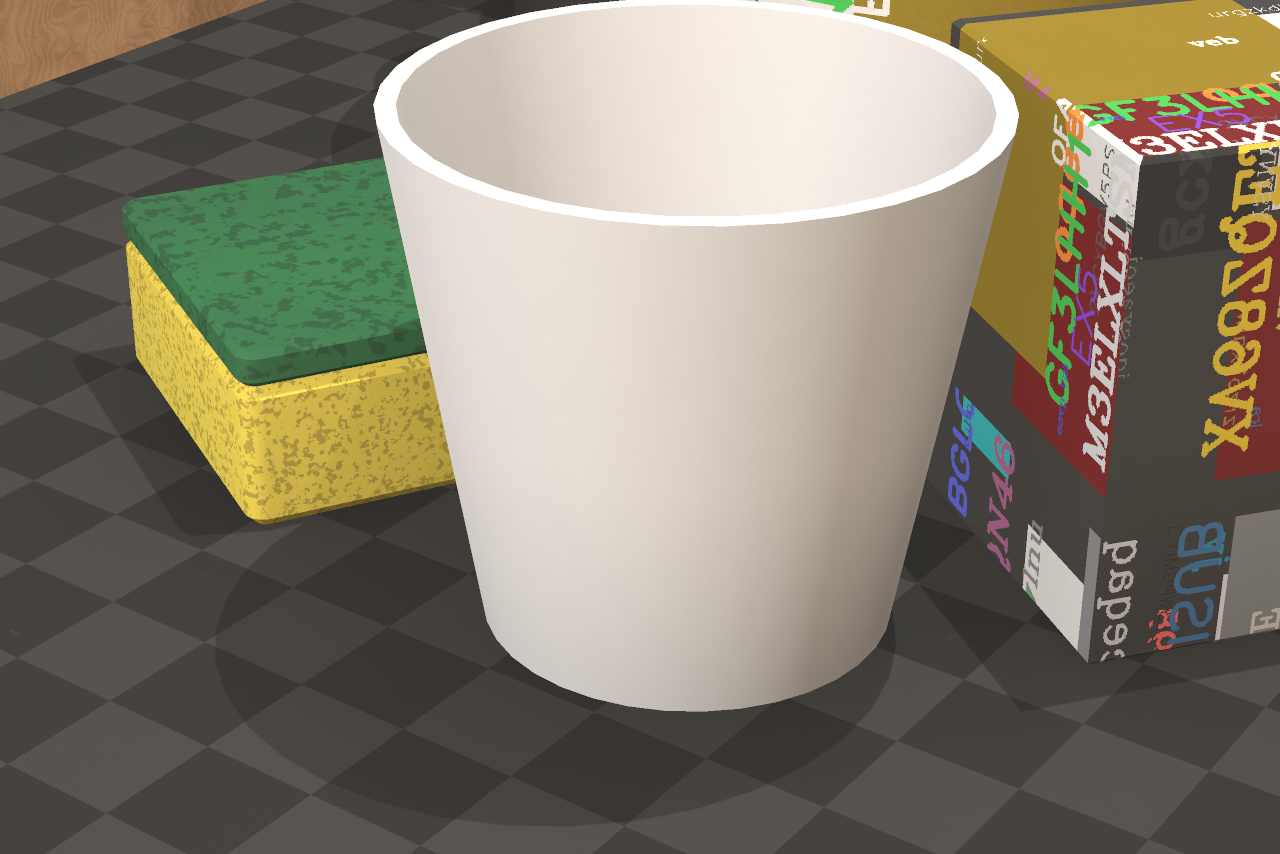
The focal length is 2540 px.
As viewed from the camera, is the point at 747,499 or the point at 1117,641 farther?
the point at 1117,641

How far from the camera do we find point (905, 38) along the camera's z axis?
37.0 cm

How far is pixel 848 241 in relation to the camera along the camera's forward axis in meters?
0.31

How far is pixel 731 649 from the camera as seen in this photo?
0.35 metres

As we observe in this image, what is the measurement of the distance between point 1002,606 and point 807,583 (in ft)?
0.15

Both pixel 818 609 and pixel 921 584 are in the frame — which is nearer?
pixel 818 609

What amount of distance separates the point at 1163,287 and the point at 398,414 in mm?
126

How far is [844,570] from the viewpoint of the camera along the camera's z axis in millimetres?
350

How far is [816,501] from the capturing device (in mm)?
339

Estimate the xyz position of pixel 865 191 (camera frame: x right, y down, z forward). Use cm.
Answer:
(3.4, -3.5, 38.0)

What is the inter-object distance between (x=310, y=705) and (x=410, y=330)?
6.7 cm

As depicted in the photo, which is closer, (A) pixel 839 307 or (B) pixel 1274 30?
(A) pixel 839 307

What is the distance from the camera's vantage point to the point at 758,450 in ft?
1.08

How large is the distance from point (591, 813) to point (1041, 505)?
8.5 centimetres

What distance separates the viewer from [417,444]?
1.332ft

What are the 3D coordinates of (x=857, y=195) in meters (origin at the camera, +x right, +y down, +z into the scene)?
(0.033, -0.035, 0.381)

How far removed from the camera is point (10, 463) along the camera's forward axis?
420 millimetres
